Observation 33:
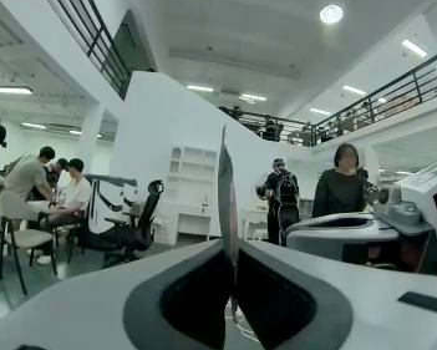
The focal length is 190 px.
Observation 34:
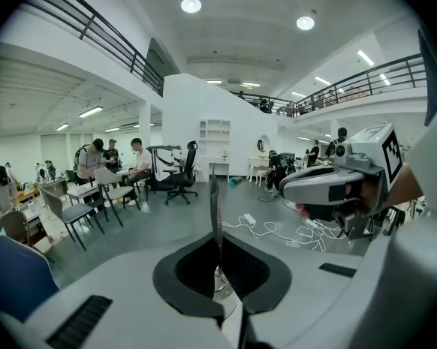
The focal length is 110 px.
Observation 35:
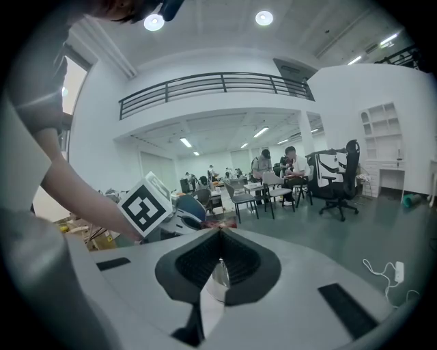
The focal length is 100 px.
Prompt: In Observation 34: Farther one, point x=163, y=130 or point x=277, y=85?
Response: point x=277, y=85

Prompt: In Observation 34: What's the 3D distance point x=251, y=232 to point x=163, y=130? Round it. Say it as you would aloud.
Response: four hundred eighteen centimetres

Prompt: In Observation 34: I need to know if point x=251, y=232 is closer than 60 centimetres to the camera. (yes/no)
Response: no

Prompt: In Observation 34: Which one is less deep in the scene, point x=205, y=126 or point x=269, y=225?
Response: point x=269, y=225

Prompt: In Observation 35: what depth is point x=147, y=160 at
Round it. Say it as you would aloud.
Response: three hundred ninety-four centimetres

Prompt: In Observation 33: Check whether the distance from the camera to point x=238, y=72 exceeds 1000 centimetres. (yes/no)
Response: no

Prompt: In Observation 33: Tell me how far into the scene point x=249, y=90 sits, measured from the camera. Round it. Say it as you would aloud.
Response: eight hundred ninety-four centimetres

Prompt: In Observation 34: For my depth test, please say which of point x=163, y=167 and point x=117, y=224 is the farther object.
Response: point x=163, y=167

